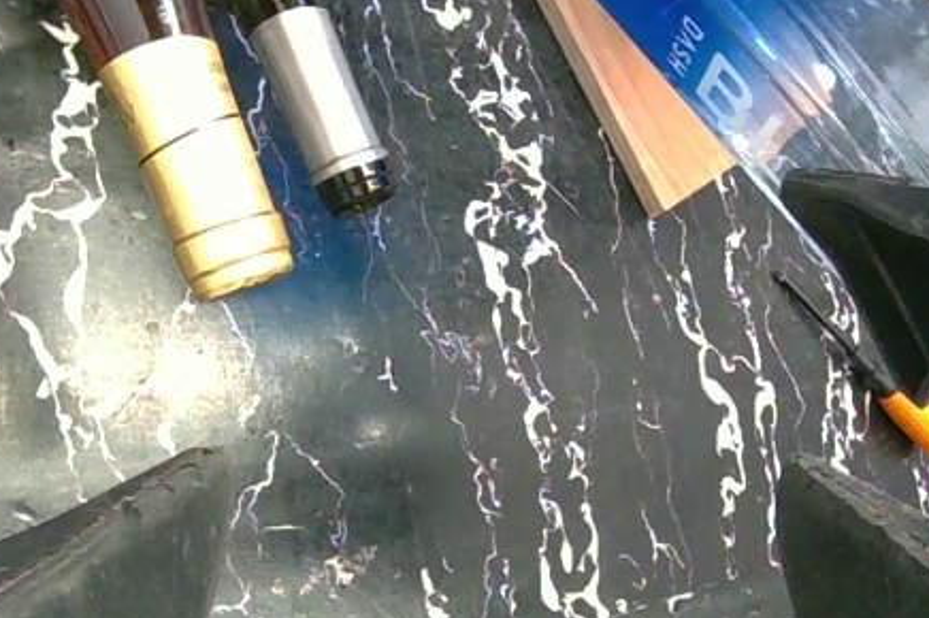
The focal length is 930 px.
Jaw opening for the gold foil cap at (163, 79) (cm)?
2.7 cm
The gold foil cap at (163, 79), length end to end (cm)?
6.2 cm
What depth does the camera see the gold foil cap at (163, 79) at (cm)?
22.4 cm
